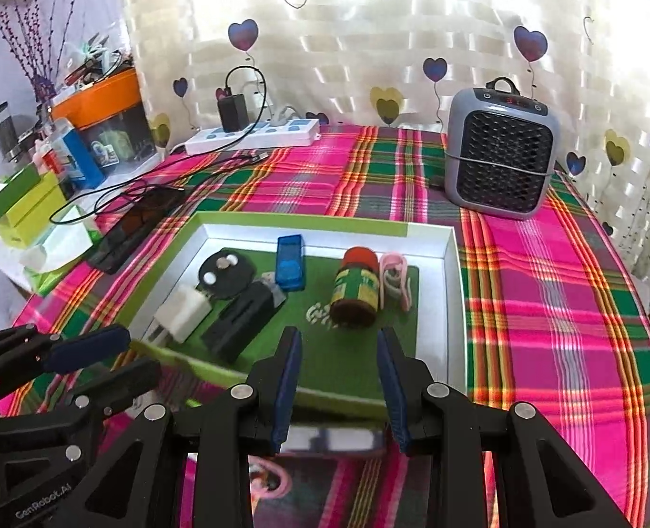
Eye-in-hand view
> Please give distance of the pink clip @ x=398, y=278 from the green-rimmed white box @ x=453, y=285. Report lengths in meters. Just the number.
0.04
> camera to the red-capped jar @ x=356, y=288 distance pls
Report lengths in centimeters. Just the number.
19
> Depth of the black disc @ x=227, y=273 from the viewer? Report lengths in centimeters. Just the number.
23
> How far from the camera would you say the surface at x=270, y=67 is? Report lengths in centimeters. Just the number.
45
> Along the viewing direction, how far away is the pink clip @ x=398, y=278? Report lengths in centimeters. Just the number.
21
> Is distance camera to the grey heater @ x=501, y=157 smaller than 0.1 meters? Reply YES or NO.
NO.
